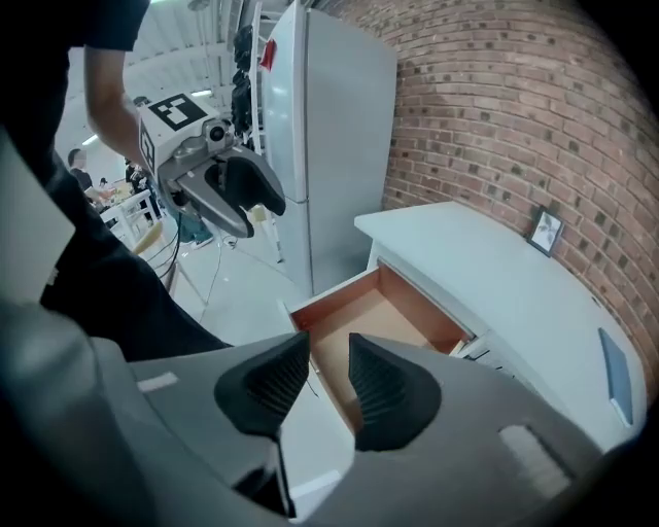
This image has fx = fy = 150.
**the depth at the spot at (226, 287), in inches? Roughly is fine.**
41 in

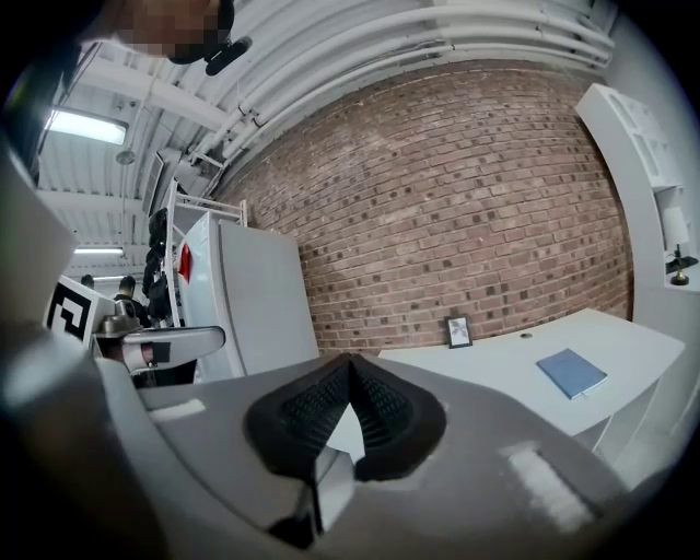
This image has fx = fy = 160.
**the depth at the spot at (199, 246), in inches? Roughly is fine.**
20 in

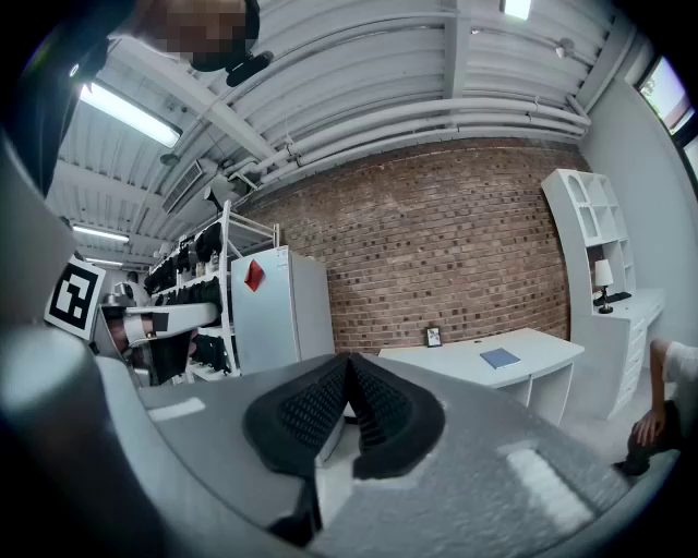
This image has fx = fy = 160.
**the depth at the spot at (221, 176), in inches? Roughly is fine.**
55 in

